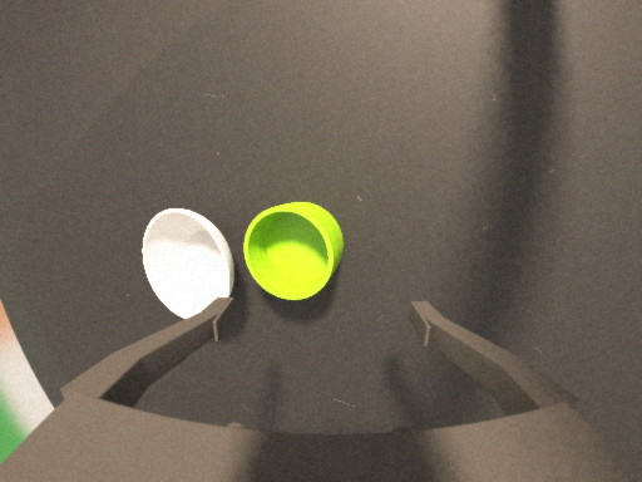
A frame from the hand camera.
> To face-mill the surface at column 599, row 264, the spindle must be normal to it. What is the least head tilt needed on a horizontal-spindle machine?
90°
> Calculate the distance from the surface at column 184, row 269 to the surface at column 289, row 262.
10.4 centimetres
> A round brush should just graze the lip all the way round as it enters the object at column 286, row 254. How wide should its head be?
5.9 centimetres
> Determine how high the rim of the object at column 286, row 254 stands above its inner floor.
2.6 centimetres
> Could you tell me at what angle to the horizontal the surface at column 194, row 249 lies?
0°
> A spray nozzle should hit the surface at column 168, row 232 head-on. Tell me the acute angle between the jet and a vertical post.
55°
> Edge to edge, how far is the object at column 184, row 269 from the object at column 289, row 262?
1.2 centimetres
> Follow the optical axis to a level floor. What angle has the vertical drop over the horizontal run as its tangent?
68°
